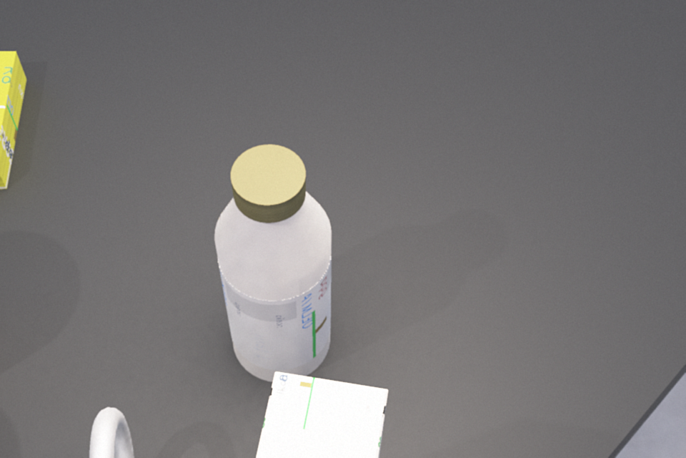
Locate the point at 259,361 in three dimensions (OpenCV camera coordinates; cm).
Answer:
(-4.1, 6.5, 48.2)

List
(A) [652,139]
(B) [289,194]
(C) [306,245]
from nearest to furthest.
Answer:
(B) [289,194] → (C) [306,245] → (A) [652,139]

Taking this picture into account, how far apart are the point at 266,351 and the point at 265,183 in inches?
4.37

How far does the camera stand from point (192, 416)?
48.9 cm

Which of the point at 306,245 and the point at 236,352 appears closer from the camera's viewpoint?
the point at 306,245

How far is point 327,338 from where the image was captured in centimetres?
49.7

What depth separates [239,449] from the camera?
480 millimetres

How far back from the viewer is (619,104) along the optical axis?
0.605m

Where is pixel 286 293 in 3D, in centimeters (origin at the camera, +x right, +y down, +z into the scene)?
(-2.5, 2.8, 42.4)

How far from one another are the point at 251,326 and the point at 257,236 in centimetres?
6.6

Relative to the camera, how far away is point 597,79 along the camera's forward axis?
61.6 cm

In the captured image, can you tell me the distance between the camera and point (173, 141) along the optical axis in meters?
0.584

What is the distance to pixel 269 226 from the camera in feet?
1.311

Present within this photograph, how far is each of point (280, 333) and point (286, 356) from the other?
26 mm

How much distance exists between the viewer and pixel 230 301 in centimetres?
44.9

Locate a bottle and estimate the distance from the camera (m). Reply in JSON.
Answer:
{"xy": [275, 265], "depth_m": 0.411}

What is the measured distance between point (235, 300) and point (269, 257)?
4.3cm

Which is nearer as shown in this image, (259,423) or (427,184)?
(259,423)
